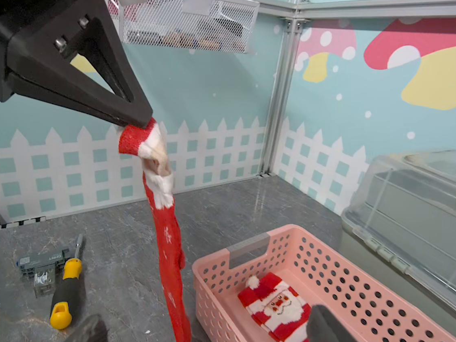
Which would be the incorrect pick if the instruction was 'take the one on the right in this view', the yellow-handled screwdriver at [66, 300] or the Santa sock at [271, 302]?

the yellow-handled screwdriver

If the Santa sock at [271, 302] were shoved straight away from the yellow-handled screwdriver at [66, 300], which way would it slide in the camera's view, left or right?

right

